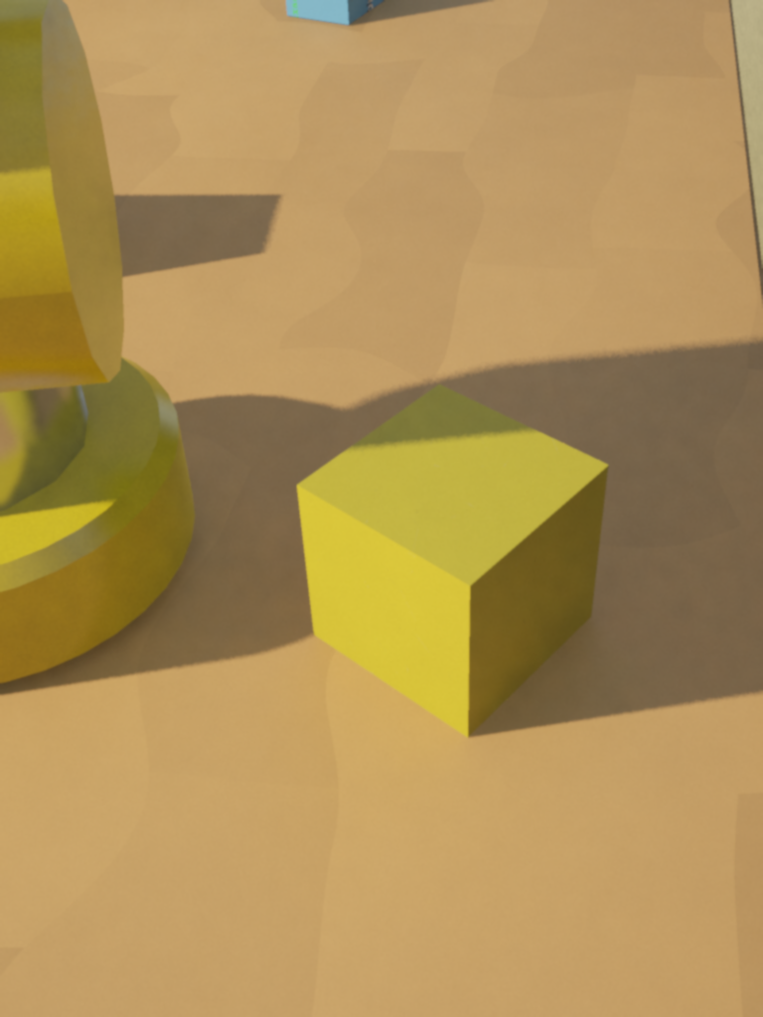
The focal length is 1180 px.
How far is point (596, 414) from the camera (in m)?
0.341
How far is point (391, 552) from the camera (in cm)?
23.9
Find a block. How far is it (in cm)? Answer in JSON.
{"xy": [452, 552], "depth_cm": 23.3}
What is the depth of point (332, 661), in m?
0.275
